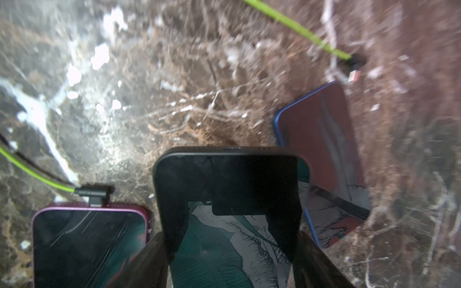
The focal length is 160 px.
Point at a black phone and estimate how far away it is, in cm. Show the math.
Position in the image: (229, 204)
Edge pixels: (160, 217), (301, 217)
Span in the image = 301 - 160 = 141 px
Actual span ≈ 6.6 cm
Distance = focal length · actual span / span in the image = 160 · 6.6 / 141 = 7.5 cm
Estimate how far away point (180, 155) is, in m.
0.064
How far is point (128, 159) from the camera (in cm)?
11.9
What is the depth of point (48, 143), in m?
0.106
